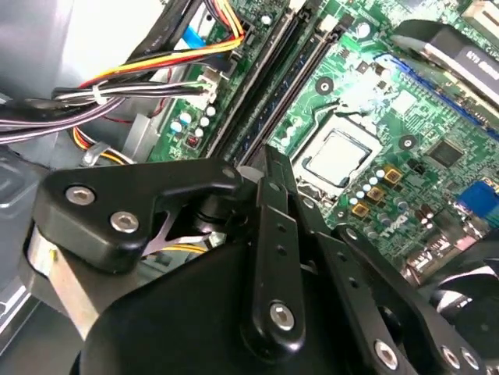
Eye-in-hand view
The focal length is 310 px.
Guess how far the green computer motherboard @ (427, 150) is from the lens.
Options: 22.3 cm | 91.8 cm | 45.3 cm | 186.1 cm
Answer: 22.3 cm
